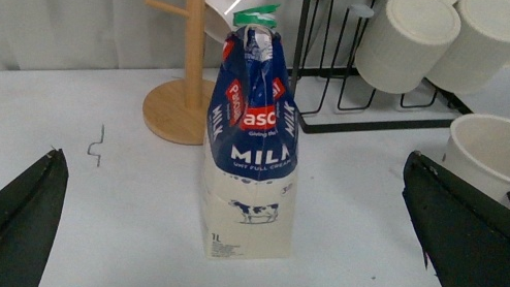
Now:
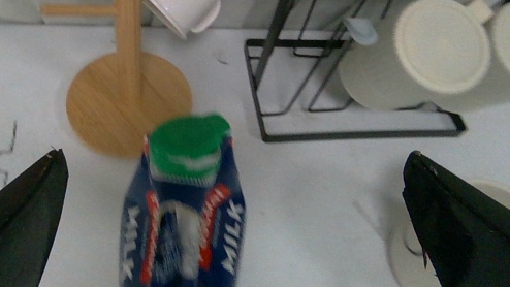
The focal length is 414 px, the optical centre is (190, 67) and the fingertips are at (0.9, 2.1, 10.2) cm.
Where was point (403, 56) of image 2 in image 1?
[395, 23]
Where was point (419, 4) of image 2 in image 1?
out of view
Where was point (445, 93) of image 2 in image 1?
[433, 45]
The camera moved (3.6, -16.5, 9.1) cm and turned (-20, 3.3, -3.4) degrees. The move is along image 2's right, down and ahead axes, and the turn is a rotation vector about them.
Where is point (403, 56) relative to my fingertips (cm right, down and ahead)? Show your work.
Same point in image 1: (395, 23)
Lens distortion: small
Corrected for the turn = (395, 23) rotated by (20, -3.3, 3.4) degrees = (391, -119)
Parallax in y = -119 − 56 = -175 px
Pixels from centre = -119 − 67 = -186 px
Depth = (focal length × move down − pixels from centre × move ahead) / parallax = (414 × (-16.5) − (-186) × 9.1) / (-175) = (-6831 − (-1692.6)) / (-175) = -5138.4 / (-175) = 29.4 cm
Right of the camera ≈ 15.3 cm
Down from the camera ≈ -0.8 cm
Offset = (right, down, depth) − fingertips = (15.3, -0.8, 29.4) − (0.9, 2.1, 10.2) = (14.4, -2.9, 19.2) cm
Between the fingers? no
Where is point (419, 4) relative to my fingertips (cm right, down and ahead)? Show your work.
Same point in image 1: out of view, so can't triangulate
Estimated depth ≈ 30.6 cm
Right of the camera ≈ 17.2 cm
Down from the camera ≈ -4.7 cm
Offset = (right, down, depth) − fingertips = (17.2, -4.7, 30.6) − (0.9, 2.1, 10.2) = (16.3, -6.8, 20.4) cm
Between the fingers? no
